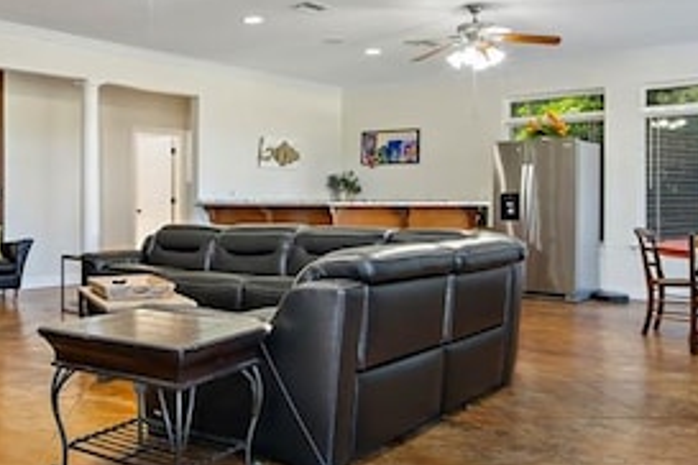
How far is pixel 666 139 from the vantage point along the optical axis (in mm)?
9234

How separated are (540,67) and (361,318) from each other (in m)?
7.36

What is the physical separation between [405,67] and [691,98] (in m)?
3.08

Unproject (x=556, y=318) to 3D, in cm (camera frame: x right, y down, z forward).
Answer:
(182, 77, 760)

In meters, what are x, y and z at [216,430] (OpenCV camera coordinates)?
(-0.58, 0.84, 3.23)

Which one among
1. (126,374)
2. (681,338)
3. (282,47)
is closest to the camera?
(126,374)

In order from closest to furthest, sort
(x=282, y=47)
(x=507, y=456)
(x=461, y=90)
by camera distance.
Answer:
(x=507, y=456), (x=282, y=47), (x=461, y=90)

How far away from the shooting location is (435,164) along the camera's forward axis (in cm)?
1078

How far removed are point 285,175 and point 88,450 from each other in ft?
25.8

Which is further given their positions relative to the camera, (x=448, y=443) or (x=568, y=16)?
(x=568, y=16)

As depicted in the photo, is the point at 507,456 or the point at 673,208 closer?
the point at 507,456

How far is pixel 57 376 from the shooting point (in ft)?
9.35

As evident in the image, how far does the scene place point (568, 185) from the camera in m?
9.03

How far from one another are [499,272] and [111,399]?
2.17 meters

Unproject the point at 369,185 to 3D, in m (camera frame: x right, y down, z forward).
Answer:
(0.22, -0.70, 11.43)

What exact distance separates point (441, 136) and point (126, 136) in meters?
4.23

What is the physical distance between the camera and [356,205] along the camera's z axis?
363 inches

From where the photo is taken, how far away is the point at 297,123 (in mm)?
10862

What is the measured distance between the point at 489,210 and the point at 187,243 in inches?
173

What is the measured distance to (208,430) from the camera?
128 inches

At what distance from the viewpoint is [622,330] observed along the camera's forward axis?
6.94m

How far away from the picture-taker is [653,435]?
12.8 feet
